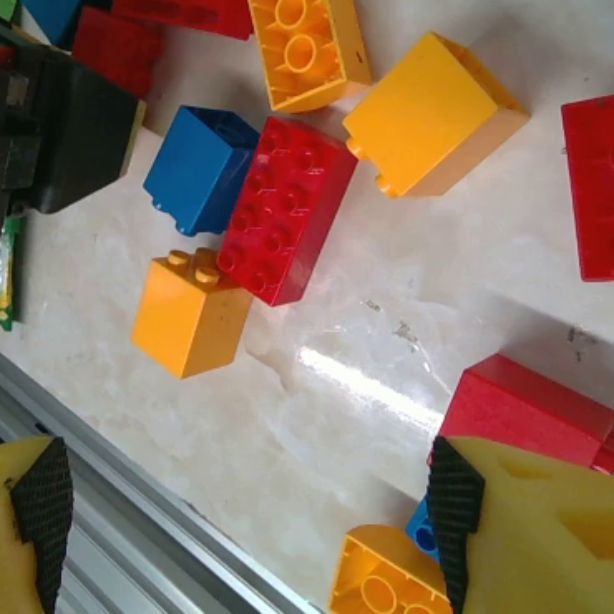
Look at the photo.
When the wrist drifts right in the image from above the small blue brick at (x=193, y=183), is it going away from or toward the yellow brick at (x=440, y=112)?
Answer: toward
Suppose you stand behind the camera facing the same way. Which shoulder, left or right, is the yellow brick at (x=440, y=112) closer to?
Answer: right
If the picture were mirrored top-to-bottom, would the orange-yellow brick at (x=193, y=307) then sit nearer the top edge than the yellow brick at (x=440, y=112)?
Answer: yes
